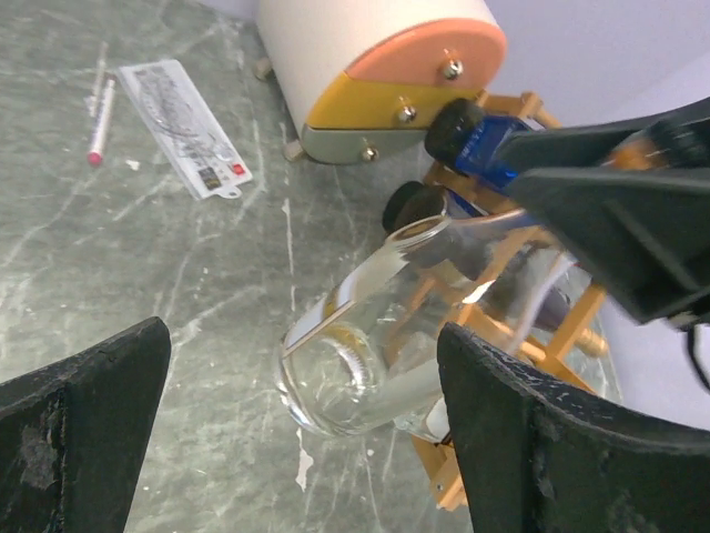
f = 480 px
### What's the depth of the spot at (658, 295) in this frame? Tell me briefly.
The camera depth at the spot at (658, 295) is 202 mm.

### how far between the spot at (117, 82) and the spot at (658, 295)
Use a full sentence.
Going straight from the spot at (117, 82) to the spot at (658, 295) covers 535 mm.

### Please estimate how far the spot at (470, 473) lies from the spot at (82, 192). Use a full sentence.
The actual distance between the spot at (470, 473) and the spot at (82, 192) is close to 458 mm.

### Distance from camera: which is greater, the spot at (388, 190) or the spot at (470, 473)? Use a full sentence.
Of the pair the spot at (388, 190) and the spot at (470, 473), the one farther out is the spot at (388, 190).

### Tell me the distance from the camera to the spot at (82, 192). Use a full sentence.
In camera coordinates, the spot at (82, 192) has a depth of 447 mm.

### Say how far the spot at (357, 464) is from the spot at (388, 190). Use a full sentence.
The distance from the spot at (357, 464) to the spot at (388, 190) is 368 mm.

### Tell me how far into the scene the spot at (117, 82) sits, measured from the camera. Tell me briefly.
The spot at (117, 82) sits 507 mm from the camera.

